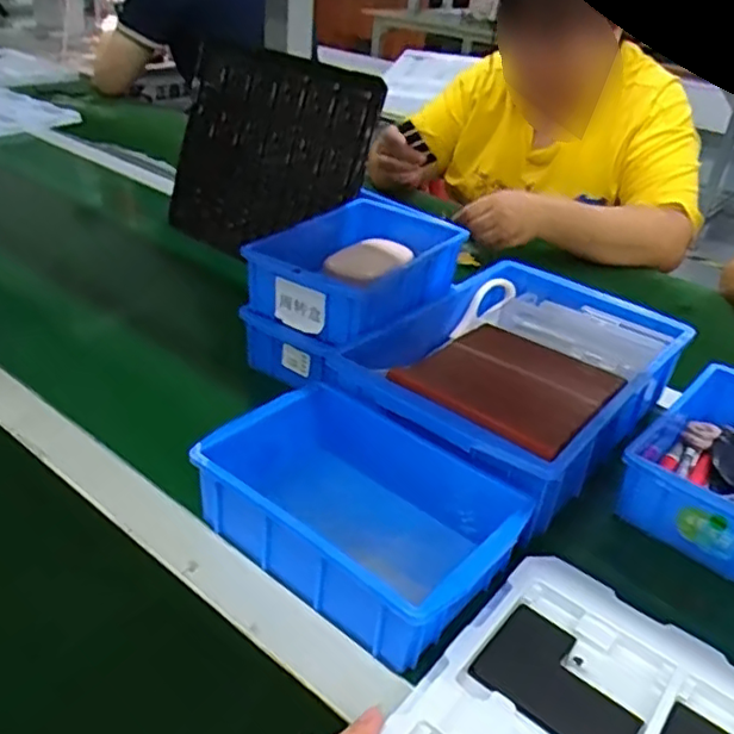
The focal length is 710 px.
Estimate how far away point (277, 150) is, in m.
0.885
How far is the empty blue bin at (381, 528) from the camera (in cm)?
49.1
